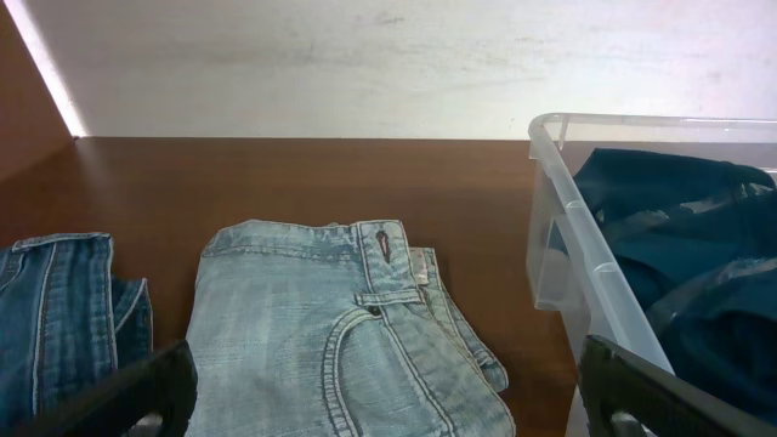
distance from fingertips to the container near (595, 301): 0.107m.
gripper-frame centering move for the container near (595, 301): Right 0.085m; down 0.028m.
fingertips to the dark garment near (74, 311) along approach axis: 0.138m.
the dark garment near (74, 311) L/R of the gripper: Left.
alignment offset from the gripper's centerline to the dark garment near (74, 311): Left 0.212m; down 0.099m.
